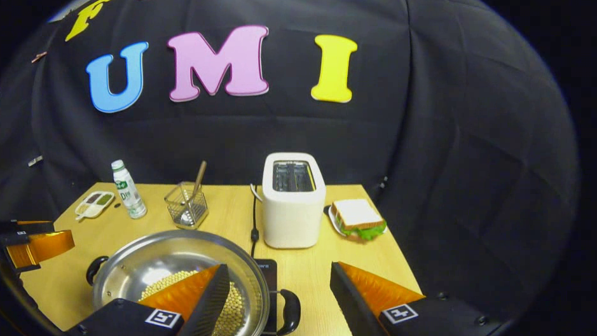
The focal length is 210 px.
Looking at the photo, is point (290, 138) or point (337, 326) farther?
point (290, 138)

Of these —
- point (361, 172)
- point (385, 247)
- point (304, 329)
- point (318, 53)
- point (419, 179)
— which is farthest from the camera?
point (361, 172)

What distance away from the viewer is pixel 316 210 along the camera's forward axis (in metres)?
0.379

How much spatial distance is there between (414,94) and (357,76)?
29.6cm

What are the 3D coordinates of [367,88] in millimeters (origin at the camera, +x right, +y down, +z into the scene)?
(293, -375, 764)

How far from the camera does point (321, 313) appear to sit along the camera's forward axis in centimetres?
27.5

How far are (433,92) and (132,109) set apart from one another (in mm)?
1251

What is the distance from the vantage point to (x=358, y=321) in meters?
0.071

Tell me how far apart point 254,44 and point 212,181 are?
66.9 centimetres

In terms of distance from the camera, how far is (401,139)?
34.76 inches

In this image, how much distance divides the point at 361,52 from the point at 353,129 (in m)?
0.382

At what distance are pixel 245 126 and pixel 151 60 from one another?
0.515 metres

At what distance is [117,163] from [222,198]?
359 mm

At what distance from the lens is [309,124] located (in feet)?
2.612

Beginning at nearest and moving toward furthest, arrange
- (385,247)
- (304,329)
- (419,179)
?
1. (304,329)
2. (385,247)
3. (419,179)

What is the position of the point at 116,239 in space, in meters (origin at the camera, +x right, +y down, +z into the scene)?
(-0.512, 0.226, 0.369)

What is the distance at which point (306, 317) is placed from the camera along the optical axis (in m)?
0.266

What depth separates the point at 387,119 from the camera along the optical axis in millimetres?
841

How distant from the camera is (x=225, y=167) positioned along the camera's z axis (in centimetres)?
81.4

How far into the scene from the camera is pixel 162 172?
0.748 meters

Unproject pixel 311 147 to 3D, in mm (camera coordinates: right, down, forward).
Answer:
(54, -94, 843)

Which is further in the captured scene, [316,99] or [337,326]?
[316,99]

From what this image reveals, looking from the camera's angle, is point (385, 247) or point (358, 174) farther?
point (358, 174)
